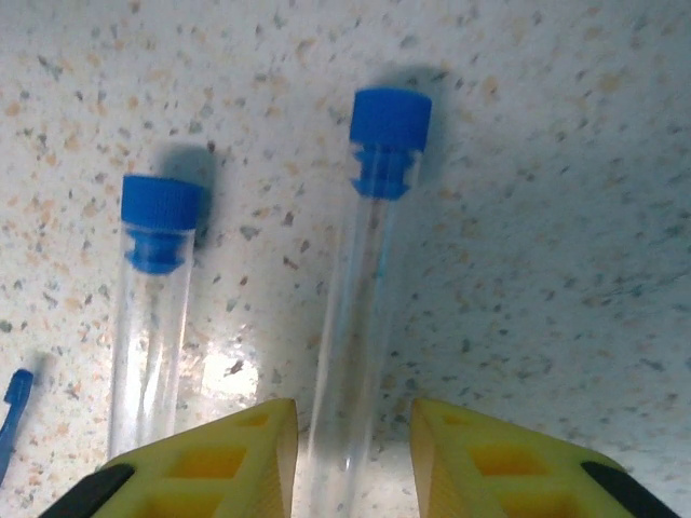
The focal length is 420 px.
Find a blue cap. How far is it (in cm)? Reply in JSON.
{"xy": [390, 116], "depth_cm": 8.3}
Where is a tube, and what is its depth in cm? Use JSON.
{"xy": [159, 209], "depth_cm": 8.9}
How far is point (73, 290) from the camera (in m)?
0.105
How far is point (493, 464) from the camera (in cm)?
7.1
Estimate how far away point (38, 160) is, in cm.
10.0
